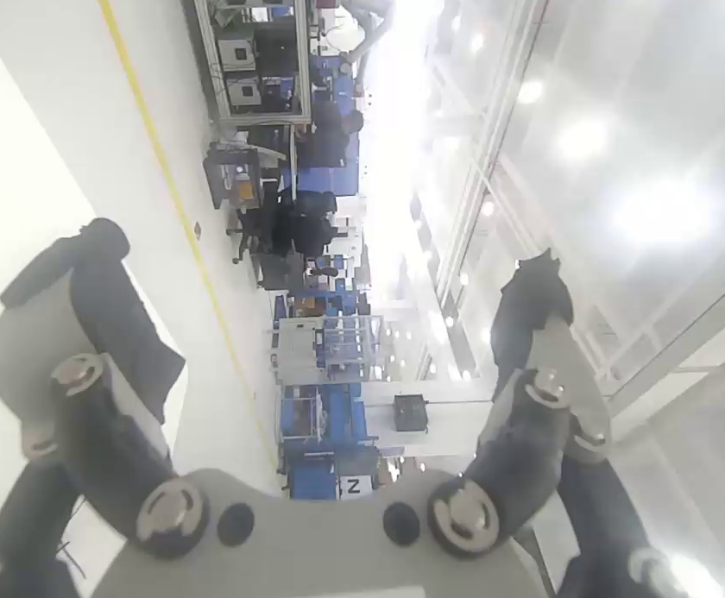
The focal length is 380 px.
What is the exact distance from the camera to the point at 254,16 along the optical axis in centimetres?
275.9

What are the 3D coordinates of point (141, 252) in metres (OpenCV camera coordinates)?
(-1.219, -0.265, 1.992)

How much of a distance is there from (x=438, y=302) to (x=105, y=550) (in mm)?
7087

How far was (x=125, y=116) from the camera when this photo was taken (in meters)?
1.772

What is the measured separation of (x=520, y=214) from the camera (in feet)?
18.514

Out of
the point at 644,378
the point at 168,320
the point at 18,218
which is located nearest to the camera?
the point at 18,218

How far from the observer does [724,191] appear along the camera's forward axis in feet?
11.091

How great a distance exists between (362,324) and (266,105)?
405.2cm

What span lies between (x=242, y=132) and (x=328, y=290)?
336.6cm

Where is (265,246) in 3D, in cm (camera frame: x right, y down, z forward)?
(-112.6, -62.5, 424.4)

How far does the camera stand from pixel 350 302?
6462 mm

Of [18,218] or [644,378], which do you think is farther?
[644,378]

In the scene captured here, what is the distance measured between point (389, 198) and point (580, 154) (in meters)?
2.785

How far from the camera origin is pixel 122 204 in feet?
5.829

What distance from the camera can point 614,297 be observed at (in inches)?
188.35

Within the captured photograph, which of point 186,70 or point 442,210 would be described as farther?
point 442,210

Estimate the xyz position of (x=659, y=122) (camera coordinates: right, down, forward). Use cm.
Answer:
(273.7, -167.6, 365.2)

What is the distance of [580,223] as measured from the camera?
4870 mm

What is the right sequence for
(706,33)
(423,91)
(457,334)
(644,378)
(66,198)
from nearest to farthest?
(66,198)
(706,33)
(644,378)
(423,91)
(457,334)

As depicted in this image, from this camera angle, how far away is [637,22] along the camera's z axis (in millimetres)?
3571

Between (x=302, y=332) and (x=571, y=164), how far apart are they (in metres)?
4.278

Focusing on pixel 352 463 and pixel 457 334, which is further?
pixel 457 334

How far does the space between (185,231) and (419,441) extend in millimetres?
4971
